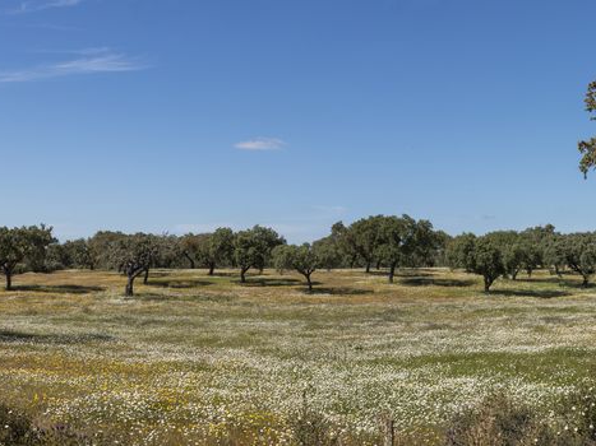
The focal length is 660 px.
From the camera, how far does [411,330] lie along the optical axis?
5080cm

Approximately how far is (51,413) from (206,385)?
8526mm

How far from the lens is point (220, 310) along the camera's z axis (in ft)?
242

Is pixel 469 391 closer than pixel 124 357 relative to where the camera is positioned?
Yes

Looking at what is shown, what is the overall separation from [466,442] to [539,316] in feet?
170

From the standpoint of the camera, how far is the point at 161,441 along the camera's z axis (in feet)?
46.6

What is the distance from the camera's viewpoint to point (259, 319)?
6426cm

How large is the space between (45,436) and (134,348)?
92.4 feet

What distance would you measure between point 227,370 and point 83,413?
12.7 metres

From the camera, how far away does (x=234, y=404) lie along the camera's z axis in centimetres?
1987

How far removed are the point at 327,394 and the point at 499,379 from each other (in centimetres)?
748

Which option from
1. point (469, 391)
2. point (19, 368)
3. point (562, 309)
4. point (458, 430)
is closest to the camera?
point (458, 430)

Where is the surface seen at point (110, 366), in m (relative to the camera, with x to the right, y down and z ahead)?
(-8.44, 6.50, 30.49)

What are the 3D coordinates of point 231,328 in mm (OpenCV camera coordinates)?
(-5370, 8640, 54604)

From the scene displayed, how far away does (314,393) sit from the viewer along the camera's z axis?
2273 centimetres

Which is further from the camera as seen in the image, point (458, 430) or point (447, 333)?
point (447, 333)

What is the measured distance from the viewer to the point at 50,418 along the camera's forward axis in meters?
14.8

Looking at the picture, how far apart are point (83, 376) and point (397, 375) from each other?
12.6m

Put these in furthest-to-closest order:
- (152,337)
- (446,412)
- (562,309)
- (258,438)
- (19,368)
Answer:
(562,309), (152,337), (19,368), (446,412), (258,438)

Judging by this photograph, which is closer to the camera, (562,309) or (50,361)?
(50,361)

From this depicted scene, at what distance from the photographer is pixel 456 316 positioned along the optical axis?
2504 inches

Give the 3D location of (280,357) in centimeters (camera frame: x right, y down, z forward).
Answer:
(-92, 723, 3558)

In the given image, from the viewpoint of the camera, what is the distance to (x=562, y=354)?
1253 inches
